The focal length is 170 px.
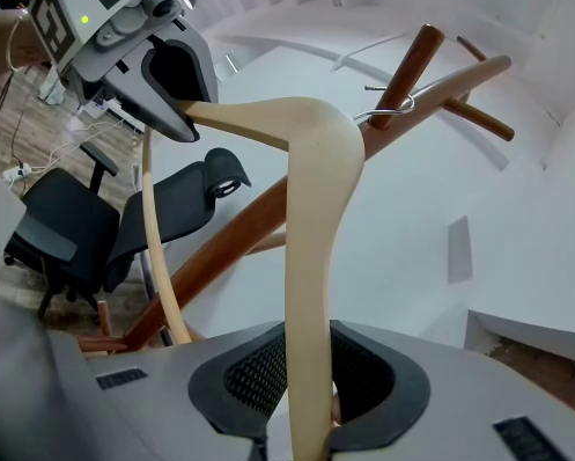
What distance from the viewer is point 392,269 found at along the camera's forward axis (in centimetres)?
55.0

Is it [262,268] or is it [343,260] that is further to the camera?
[262,268]

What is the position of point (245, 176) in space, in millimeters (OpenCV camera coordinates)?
(-168, -212, 685)

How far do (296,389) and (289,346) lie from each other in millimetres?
24

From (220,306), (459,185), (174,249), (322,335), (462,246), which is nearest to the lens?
(322,335)

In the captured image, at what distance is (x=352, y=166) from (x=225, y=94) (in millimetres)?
1765

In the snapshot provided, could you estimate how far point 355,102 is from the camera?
2.632 ft

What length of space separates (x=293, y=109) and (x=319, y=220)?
8.7cm

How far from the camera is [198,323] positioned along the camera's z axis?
0.833 meters

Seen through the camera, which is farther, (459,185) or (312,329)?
(459,185)

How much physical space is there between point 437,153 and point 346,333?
0.920m

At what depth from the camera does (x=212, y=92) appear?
0.486 ft

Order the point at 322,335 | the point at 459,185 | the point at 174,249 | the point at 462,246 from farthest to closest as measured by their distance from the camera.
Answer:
the point at 174,249 → the point at 459,185 → the point at 462,246 → the point at 322,335

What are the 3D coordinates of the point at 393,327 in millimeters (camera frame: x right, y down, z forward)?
(360, 343, 489)

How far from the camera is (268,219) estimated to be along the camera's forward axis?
0.141 m

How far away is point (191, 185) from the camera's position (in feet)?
2.344

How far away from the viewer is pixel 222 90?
1.347m

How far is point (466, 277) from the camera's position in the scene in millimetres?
359

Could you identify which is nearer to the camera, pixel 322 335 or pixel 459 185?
pixel 322 335

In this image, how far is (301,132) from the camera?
0.107m

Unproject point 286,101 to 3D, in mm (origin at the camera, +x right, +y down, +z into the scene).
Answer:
(-4, -99, 118)

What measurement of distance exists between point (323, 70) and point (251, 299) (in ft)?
4.952

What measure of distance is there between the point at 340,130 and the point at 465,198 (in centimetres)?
80.4
